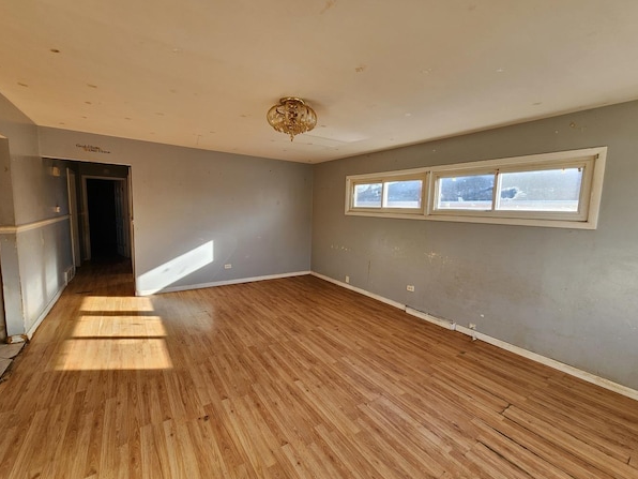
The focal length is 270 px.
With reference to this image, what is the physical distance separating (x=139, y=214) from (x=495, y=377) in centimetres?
502

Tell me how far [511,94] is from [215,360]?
11.2 feet

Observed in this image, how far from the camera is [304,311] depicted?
3906mm

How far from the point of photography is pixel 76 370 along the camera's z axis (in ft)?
7.80

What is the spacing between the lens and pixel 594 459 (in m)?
1.66

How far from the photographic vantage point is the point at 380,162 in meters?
4.38

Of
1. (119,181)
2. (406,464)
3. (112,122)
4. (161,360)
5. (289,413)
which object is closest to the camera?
(406,464)

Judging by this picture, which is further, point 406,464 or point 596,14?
point 406,464

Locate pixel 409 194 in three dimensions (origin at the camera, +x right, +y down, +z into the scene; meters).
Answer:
(1.36, -0.67, 4.05)

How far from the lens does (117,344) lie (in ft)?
9.34

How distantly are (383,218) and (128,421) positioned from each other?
376 cm

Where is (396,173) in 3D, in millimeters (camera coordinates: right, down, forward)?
(1186, -1011, 4116)

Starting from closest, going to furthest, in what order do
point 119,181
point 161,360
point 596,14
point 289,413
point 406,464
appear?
point 596,14 → point 406,464 → point 289,413 → point 161,360 → point 119,181

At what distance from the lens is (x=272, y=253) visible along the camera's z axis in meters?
5.61

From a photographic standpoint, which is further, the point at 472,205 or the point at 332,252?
the point at 332,252

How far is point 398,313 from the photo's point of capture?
392 centimetres

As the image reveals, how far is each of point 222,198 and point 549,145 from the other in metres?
4.60

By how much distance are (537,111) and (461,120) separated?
620mm

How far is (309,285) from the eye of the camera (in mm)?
5218

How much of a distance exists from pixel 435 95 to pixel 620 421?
110 inches

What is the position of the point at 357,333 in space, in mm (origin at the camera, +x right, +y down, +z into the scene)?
(459, 1131, 3254)

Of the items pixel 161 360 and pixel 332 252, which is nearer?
pixel 161 360

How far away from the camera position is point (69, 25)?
1.44 m
